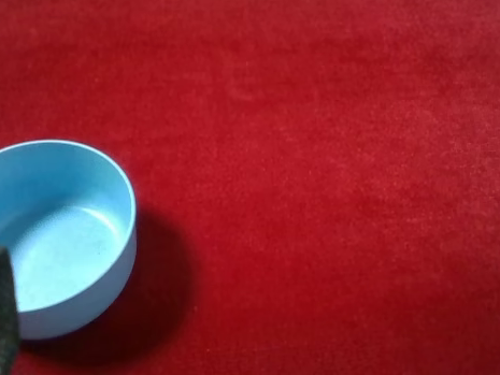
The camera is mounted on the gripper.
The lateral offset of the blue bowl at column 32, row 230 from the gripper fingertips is 141 millimeters to the left.
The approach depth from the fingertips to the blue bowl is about 267 millimeters.
